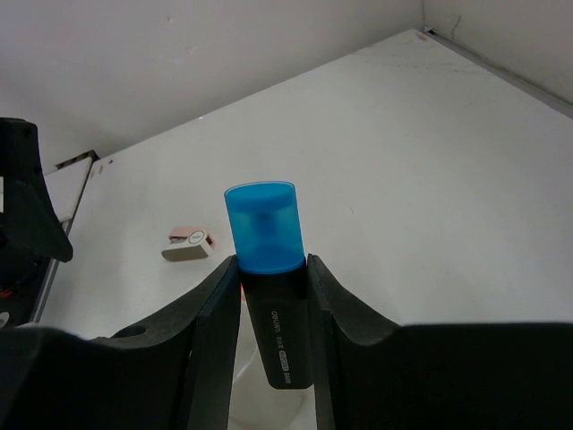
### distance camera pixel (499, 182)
14.5 inches

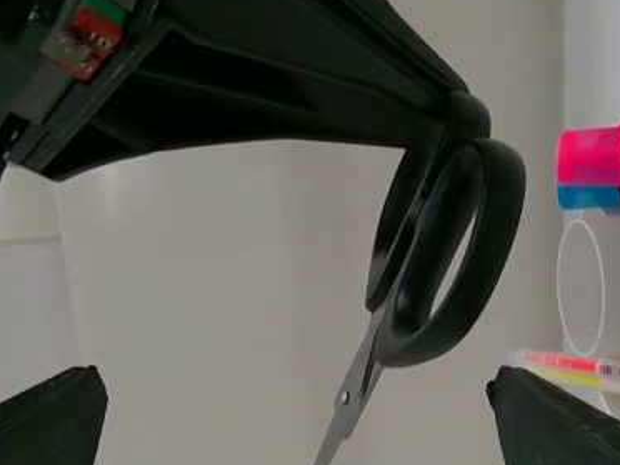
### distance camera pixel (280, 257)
28.6 inches

